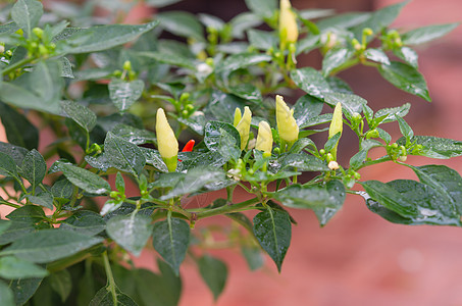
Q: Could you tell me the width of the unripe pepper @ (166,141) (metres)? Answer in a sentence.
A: The width across the unripe pepper @ (166,141) works out to 0.011 m.
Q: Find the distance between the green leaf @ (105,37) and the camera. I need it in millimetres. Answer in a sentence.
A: The green leaf @ (105,37) appears at a camera distance of 403 mm.
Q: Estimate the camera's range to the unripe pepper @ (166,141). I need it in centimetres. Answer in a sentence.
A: The depth of the unripe pepper @ (166,141) is 42.9 cm.
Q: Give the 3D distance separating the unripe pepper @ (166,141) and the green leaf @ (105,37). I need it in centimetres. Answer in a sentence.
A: The unripe pepper @ (166,141) and the green leaf @ (105,37) are 7.1 cm apart.
